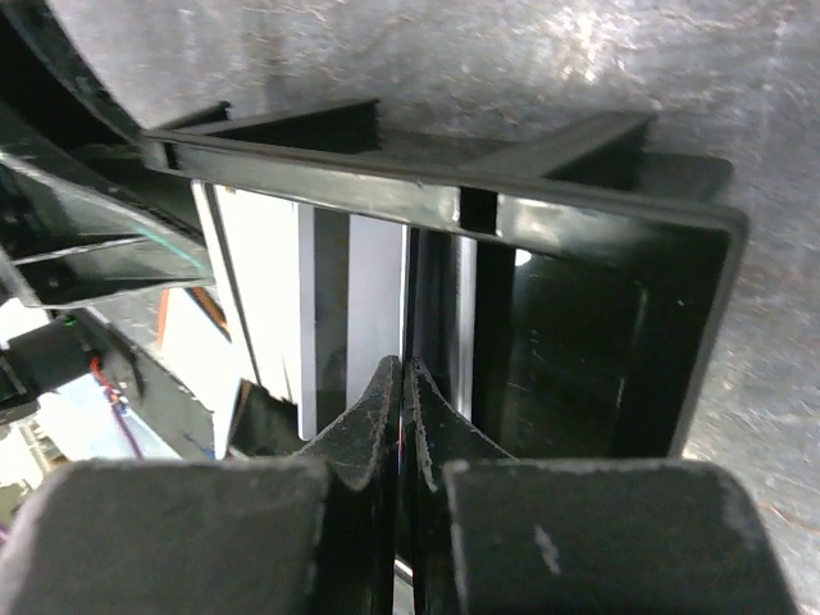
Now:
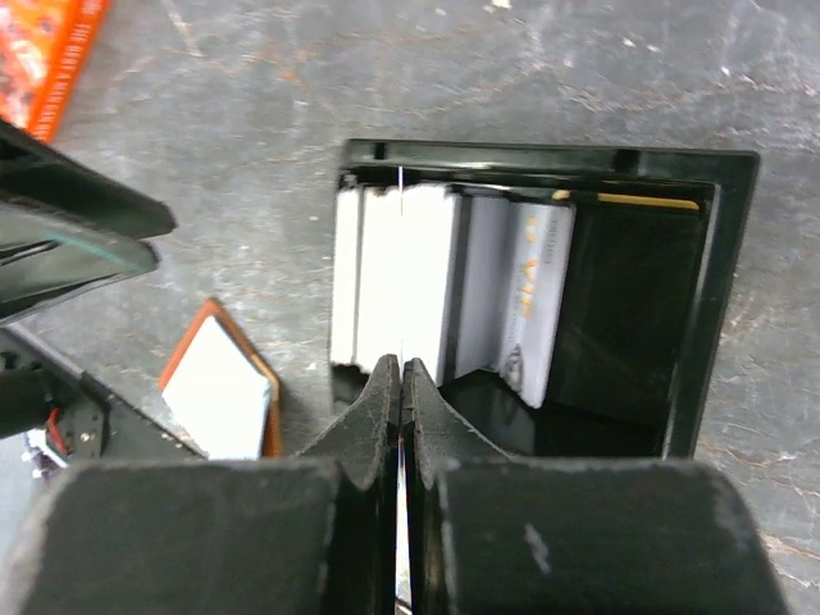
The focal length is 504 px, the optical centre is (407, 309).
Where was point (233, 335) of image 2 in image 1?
[202, 302]
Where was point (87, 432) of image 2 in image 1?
[123, 380]
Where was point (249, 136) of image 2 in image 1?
[151, 69]
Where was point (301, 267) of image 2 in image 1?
hidden
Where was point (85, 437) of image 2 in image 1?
[122, 385]
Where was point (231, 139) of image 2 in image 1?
[136, 73]
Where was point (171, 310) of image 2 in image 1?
hidden
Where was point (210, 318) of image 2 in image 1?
hidden
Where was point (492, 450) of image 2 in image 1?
on the gripper
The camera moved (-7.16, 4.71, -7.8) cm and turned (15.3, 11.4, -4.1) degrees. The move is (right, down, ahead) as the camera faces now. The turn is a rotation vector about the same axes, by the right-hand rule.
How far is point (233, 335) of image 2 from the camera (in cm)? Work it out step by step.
In image 1: (202, 302)
Lens distortion: small
Corrected for the turn = (202, 302) rotated by (-15.3, -11.4, 4.1) degrees = (60, 426)
Disparity in x = 60 - 233 = -173 px
Pixels from centre = 60 - 407 = -347 px
Depth = (focal length · move right - pixels from centre · move ahead) / disparity = (504 · (-7.16) - (-347) · (-7.8)) / (-173) = (-3608.64 - 2706.6) / (-173) = -6315.24 / (-173) = 36.5 cm
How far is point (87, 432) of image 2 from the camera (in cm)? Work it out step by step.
In image 1: (123, 380)
Lens distortion: small
Corrected for the turn = (123, 380) rotated by (-15.3, -11.4, 4.1) degrees = (-71, 520)
Disparity in x = -71 - 87 = -158 px
Pixels from centre = -71 - 407 = -478 px
Depth = (focal length · move right - pixels from centre · move ahead) / disparity = (504 · (-7.16) - (-478) · (-7.8)) / (-158) = (-3608.64 - 3728.4) / (-158) = -7337.04 / (-158) = 46.4 cm
